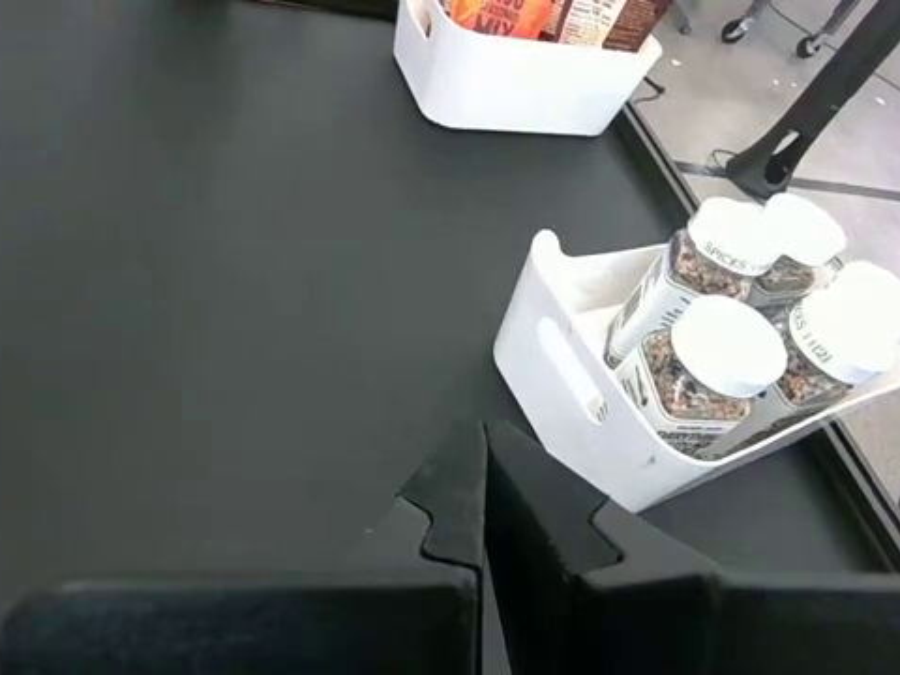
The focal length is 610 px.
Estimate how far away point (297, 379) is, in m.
0.313
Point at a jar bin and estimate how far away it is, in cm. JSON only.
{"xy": [574, 375], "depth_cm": 28.7}
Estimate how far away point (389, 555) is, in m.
0.060
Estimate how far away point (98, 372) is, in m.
0.285
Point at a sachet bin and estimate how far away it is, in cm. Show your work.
Location: (525, 85)
Opposite edges: (393, 56), (628, 95)
Size in pixels = √((628 − 393)² + (95 − 56)²) = 238 px
Physical size ≈ 20.2 cm
Depth = focal length × physical size ÷ size in pixels = 610 × 20.2 ÷ 238 = 51.8 cm
